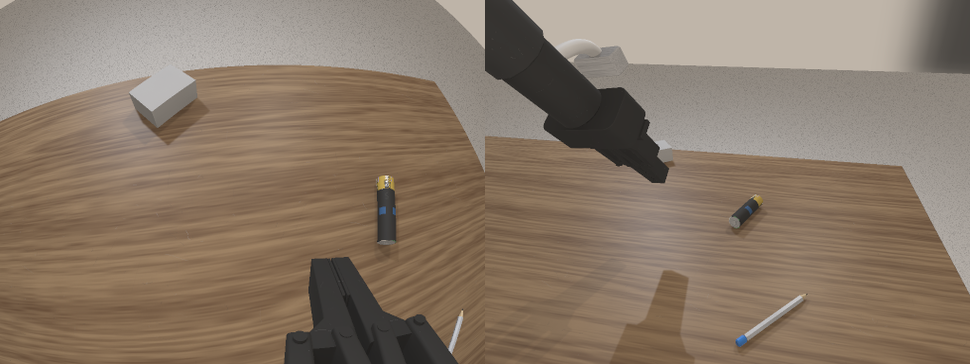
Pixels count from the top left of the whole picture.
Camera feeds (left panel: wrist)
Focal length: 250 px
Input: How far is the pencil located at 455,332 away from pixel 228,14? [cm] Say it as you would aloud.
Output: one hundred ninety-three centimetres
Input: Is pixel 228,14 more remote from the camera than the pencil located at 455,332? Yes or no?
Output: yes
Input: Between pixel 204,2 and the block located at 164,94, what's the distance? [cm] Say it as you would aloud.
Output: one hundred ninety centimetres
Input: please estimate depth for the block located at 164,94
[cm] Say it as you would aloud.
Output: twenty-two centimetres
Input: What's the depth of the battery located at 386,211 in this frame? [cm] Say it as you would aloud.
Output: nineteen centimetres
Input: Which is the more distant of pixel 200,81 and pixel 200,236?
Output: pixel 200,81
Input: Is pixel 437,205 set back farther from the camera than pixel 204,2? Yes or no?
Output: no
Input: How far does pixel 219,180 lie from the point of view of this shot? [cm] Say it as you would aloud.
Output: twenty-two centimetres
